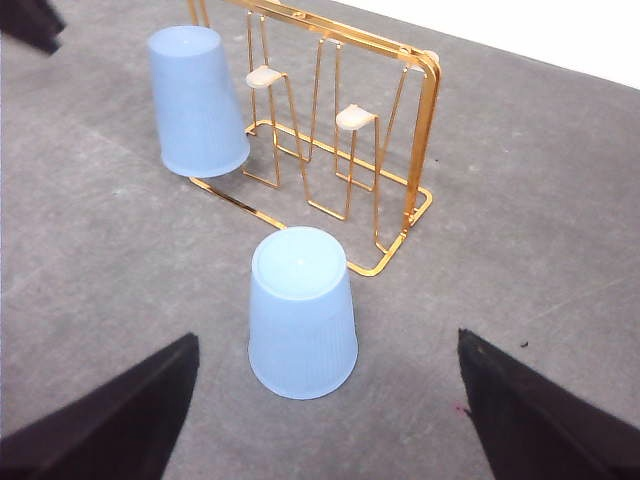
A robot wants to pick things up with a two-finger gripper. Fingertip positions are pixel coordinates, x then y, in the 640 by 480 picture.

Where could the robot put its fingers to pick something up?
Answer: [[146, 75], [236, 77]]

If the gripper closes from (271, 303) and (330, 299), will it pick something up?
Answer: No

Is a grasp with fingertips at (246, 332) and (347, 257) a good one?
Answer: Yes

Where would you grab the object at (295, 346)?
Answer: [[235, 306], [364, 296]]

